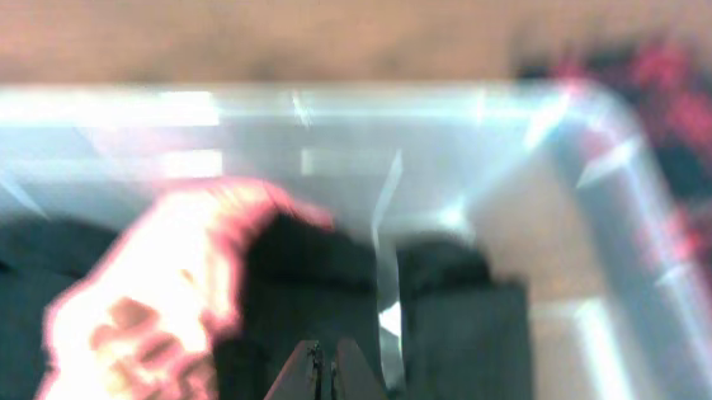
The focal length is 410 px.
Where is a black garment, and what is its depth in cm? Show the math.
Pixel: (465, 313)
Endpoints: (402, 345), (528, 338)
Size in pixels = sqrt((528 - 402)^2 + (345 - 338)^2) = 126 px
Physical size: about 6.9 cm
Distance from the camera = focal length * physical size / size in pixels = 410 * 6.9 / 126 = 22.5 cm
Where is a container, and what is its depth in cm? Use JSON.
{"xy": [460, 158], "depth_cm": 23.0}
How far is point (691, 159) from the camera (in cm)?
28.7
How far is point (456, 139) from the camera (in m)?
0.21
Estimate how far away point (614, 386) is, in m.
0.28
